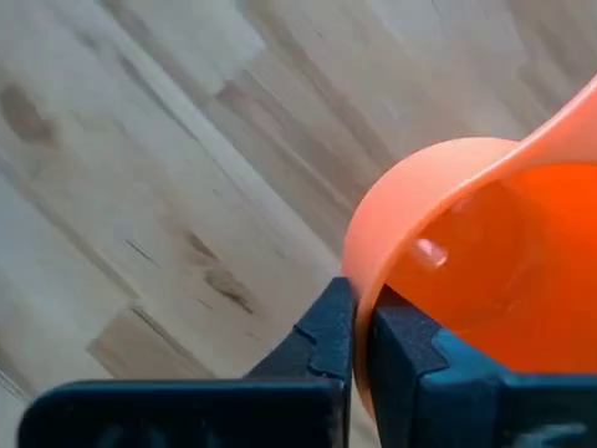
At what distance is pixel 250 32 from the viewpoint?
18.6cm

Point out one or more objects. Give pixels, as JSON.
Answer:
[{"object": "orange cup", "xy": [561, 249]}]

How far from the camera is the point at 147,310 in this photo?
0.696ft

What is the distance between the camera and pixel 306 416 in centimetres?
3.5

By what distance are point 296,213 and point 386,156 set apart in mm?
51

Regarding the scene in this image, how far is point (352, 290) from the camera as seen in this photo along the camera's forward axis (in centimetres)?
9.5

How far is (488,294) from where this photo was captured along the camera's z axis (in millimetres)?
138

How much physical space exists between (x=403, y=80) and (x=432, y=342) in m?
0.15

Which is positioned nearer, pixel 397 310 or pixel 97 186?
pixel 397 310

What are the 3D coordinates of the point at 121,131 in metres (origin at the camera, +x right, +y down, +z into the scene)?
(-0.085, -0.045, 0.199)

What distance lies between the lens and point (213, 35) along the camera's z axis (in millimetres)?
188

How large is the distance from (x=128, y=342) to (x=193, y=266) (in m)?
0.06

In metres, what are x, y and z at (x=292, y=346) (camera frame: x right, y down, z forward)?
(-0.001, 0.020, 0.068)

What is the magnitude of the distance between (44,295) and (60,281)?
0.01m

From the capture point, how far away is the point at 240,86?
190 mm

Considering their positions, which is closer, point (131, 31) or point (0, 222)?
point (131, 31)

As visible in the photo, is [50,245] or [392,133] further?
[50,245]

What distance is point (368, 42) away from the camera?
182 mm
